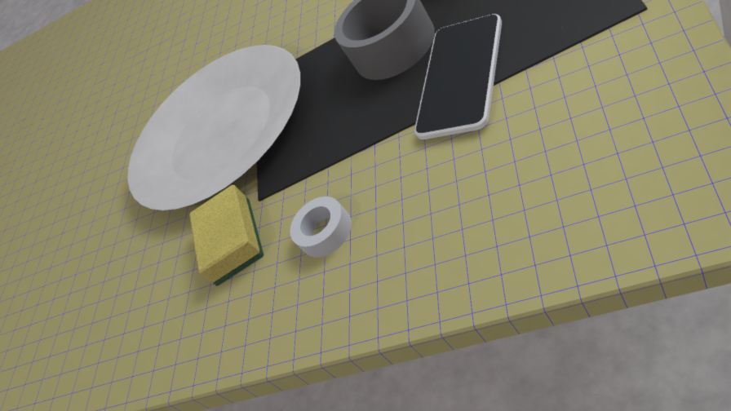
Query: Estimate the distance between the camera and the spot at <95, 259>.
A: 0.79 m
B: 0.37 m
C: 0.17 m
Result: A: 0.79 m
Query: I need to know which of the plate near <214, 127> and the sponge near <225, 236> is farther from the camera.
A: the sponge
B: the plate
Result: B: the plate
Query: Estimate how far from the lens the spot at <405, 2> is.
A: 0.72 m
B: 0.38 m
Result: A: 0.72 m
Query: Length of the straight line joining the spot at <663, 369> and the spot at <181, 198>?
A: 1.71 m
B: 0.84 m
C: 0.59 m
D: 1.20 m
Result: B: 0.84 m
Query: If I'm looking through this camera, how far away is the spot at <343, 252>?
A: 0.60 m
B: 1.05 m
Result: A: 0.60 m
